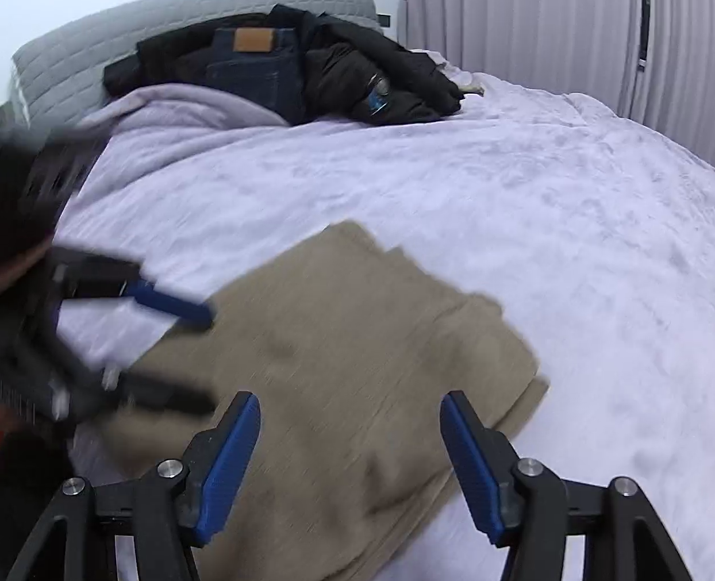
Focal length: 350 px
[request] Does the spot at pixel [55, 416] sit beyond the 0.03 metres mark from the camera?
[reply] yes
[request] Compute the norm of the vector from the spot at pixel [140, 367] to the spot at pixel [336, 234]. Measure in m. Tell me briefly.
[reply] The distance is about 0.202 metres.
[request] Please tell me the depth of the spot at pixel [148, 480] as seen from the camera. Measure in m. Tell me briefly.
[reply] That's 0.063 metres.
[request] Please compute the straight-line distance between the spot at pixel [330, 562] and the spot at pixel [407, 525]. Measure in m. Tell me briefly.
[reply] I get 0.039 metres.
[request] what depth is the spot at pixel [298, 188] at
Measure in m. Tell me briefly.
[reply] Somewhere near 0.475 metres.
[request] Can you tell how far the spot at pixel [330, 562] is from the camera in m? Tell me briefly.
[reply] 0.120 metres, roughly.
